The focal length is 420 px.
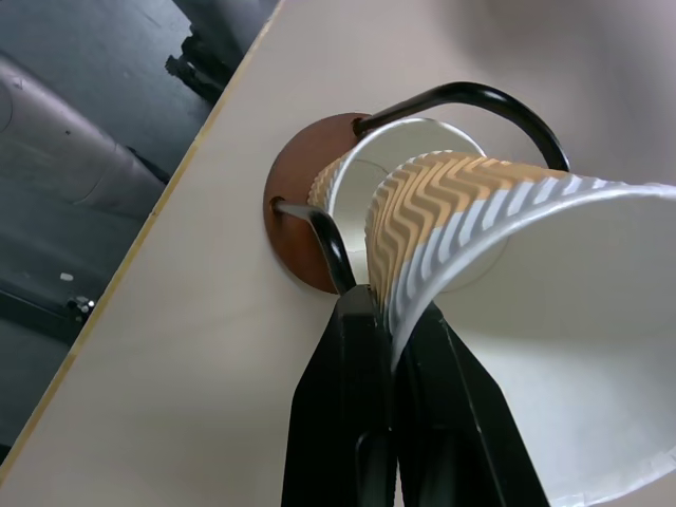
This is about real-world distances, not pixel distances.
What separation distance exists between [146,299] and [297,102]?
0.469 ft

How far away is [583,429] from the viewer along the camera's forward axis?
0.099 metres

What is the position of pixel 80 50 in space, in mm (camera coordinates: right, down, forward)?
(-531, -432, 872)

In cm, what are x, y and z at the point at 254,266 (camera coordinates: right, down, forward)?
(-4.7, 0.8, 25.1)

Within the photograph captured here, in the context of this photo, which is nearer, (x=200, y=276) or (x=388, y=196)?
(x=388, y=196)

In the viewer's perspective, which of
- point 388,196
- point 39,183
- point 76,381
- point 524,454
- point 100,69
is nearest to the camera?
point 524,454

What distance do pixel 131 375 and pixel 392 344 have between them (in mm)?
221

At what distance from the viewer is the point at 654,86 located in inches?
12.44

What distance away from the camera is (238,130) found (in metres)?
0.237

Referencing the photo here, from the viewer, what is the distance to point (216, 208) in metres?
0.240

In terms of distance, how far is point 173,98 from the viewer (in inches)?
37.22

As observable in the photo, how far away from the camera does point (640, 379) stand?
9.6 cm

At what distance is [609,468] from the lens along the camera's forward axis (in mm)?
92

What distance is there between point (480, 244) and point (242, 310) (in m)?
0.204

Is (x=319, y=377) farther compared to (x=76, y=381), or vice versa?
(x=76, y=381)

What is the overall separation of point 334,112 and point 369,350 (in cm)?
21.0

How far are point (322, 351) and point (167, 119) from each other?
1011mm

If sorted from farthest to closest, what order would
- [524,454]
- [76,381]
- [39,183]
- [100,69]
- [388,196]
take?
[100,69] → [39,183] → [76,381] → [388,196] → [524,454]

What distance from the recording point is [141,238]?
0.234m

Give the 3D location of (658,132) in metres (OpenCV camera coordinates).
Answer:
(0.257, -0.096, 0.324)

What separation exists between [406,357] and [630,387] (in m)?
0.068

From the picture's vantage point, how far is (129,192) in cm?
46.4

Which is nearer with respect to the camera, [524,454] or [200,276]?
[524,454]
